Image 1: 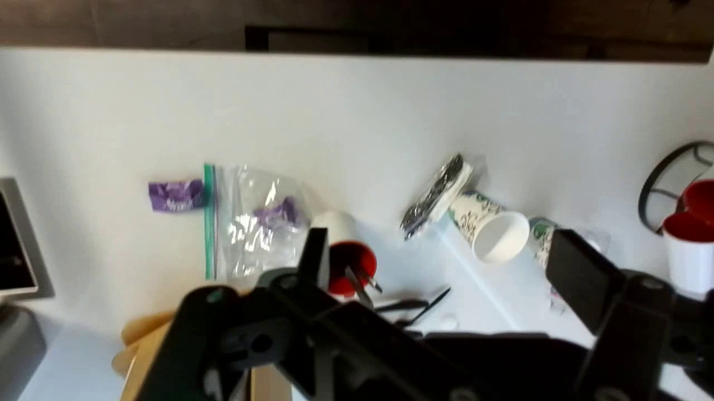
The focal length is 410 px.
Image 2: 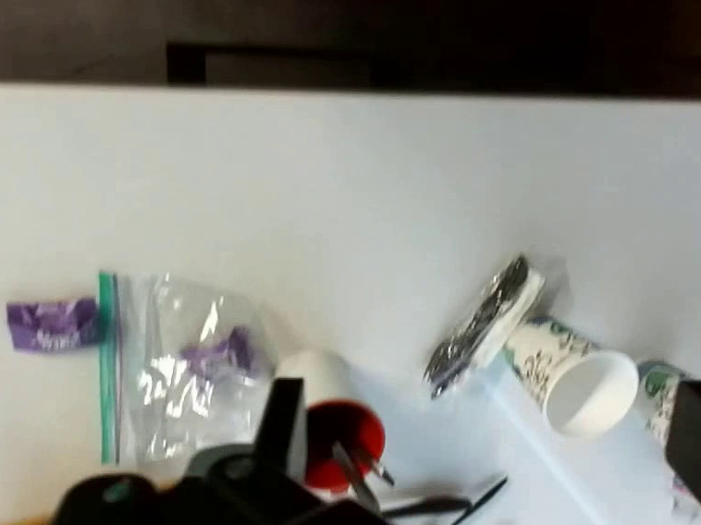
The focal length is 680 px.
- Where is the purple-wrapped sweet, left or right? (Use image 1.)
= left
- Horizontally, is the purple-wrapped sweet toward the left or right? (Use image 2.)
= left
